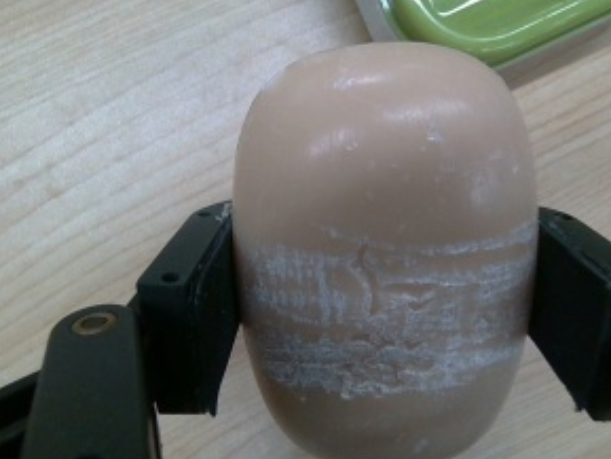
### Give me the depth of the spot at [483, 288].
Maybe 71 mm.

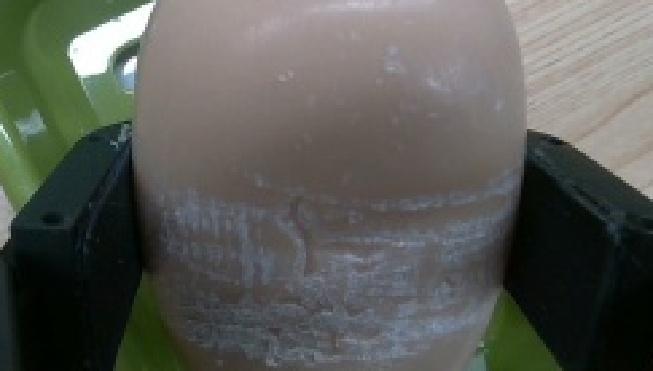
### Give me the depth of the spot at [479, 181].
Maybe 72 mm.

